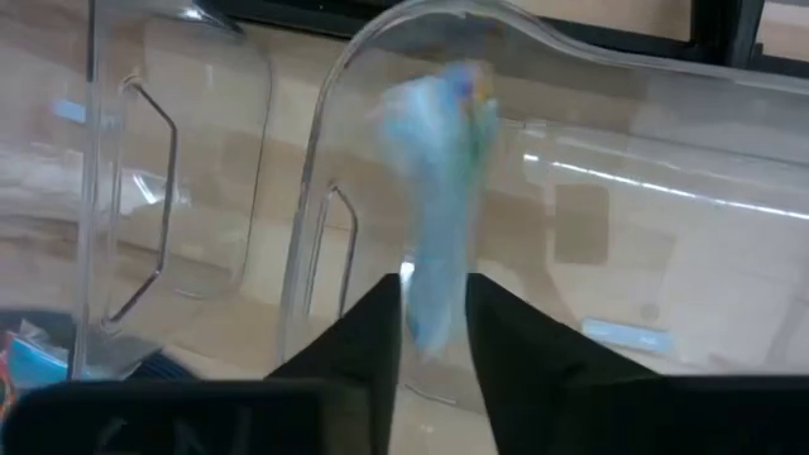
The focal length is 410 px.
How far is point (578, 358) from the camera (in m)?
0.063
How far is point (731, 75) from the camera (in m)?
0.144
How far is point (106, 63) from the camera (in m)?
0.222
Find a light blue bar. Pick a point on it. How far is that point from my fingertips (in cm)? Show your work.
Where the fingertips would meet: pixel (441, 293), depth ≈ 10.9 cm
Light blue bar: pixel (633, 336), depth ≈ 18.6 cm
Ahead = object depth - fingertip depth = 18.6 - 10.9 = 7.7 cm
Right of the fingertips ≈ 9.5 cm
Down from the fingertips ≈ 3.3 cm
Straight-line distance = √(ahead² + right² + down²) = √(7.7² + 9.5² + 3.3²) = 12.7 cm
